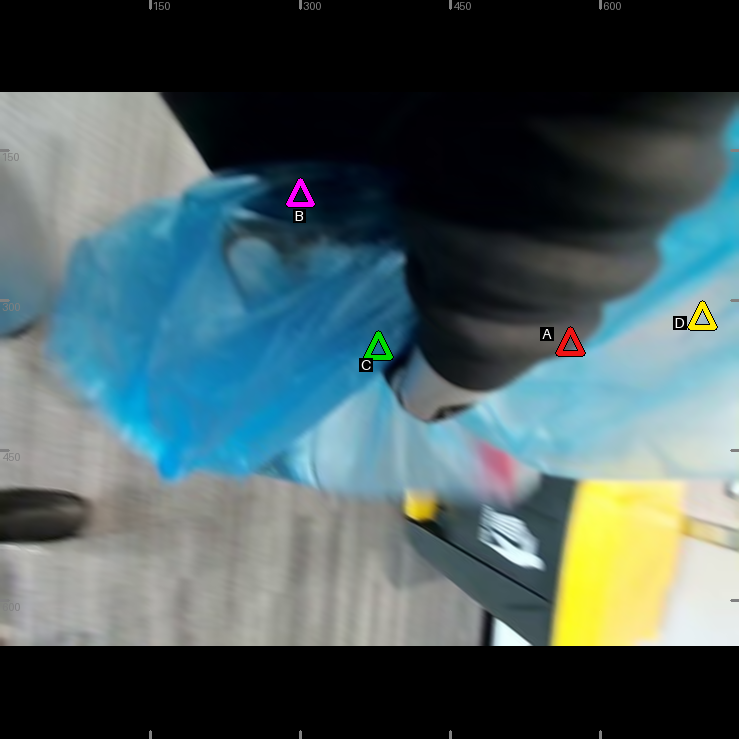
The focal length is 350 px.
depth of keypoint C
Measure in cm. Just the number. 10.2
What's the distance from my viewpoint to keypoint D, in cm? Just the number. 11.7
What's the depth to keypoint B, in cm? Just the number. 8.4
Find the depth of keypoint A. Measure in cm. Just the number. 6.3
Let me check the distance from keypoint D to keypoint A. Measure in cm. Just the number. 9.3
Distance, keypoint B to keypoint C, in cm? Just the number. 4.3
